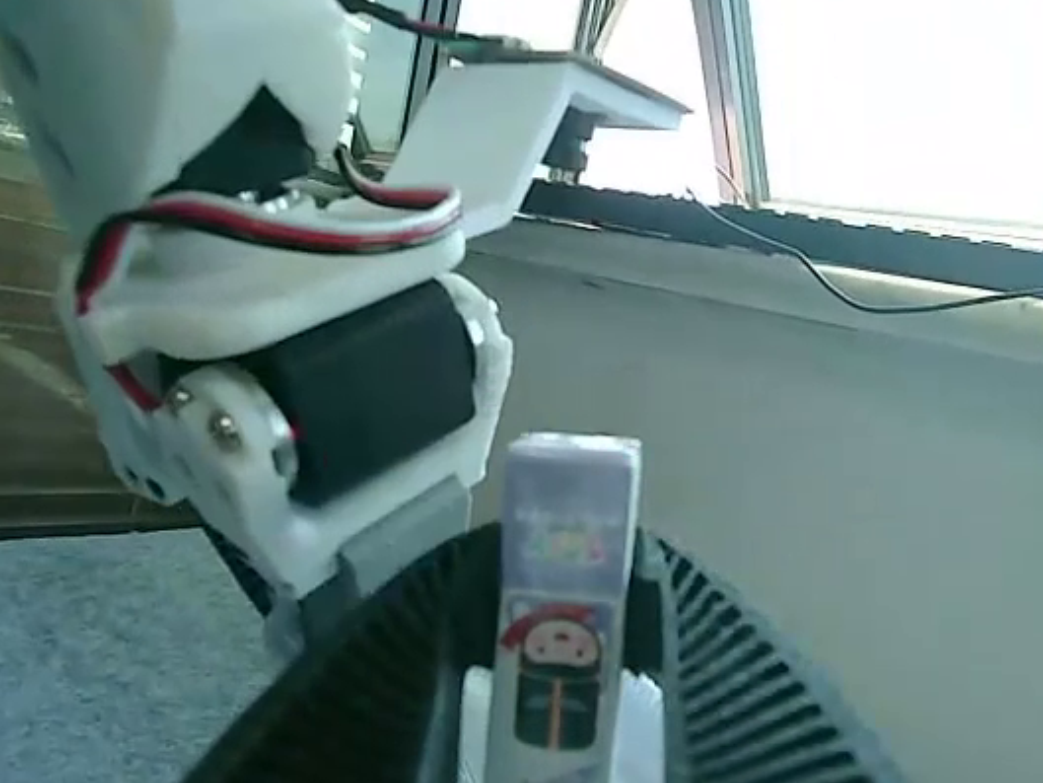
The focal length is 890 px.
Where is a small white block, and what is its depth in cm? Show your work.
Location: (568, 561)
Edges: (498, 641), (622, 649)
Apparent size = sqrt((622 - 498)**2 + (649 - 641)**2) = 124 px
True size ~ 1.6 cm
Distance from the camera = focal length * true size / apparent size = 890 * 1.6 / 124 = 11.5 cm
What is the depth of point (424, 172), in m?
0.161
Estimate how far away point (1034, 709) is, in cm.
43.0
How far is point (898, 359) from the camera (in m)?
0.473
